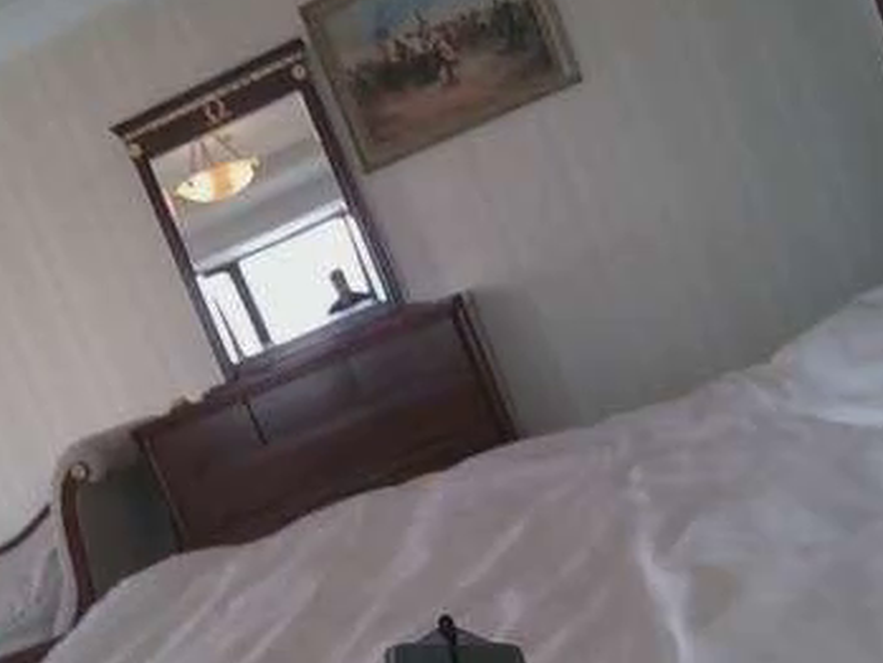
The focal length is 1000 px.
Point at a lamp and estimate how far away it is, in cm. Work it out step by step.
Pixel: (213, 178)
Edge pixels: (201, 204), (230, 145)
Span in the image = sqrt((230 - 201)^2 + (204 - 145)^2) = 66 px
Physical span ≈ 23.0 cm
Distance from the camera = focal length * physical span / span in the image = 1000 * 23.0 / 66 = 348.5 cm
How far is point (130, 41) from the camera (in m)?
3.47
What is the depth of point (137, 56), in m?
3.48
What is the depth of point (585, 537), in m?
0.96
